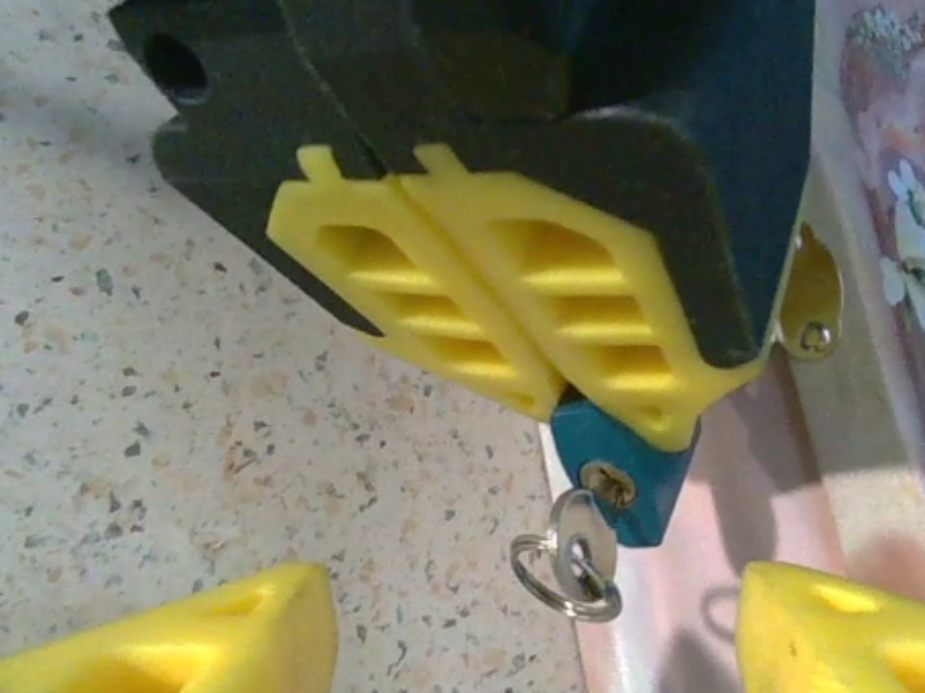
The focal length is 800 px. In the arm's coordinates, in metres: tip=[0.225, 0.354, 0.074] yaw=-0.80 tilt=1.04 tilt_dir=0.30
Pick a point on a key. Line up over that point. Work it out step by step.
Key: pixel (576, 535)
Spot straight below the gripper: (312, 622)
Gap right in the image ≈ 0.012 m
Gap up in the image ≈ 0.009 m
Image right, in the arm's axes = (cos(yaw), sin(yaw)) = (cos(-0.80), sin(-0.80)) = (0.697, -0.717)
Image up, in the arm's axes = (-sin(yaw), cos(yaw)) = (0.717, 0.697)
Move = gap right × image right + gap up × image up = 0.012 × (0.697, -0.717) + 0.009 × (0.717, 0.697) = (0.015, -0.002) m
Target = tip + move = (0.225, 0.354) + (0.015, -0.002) = (0.240, 0.352) m
Length of the move = √(0.015² + (-0.002)²) = 0.015 m
Lined up before the move (within 0.02 m)? 0.015 < 0.02, so yes
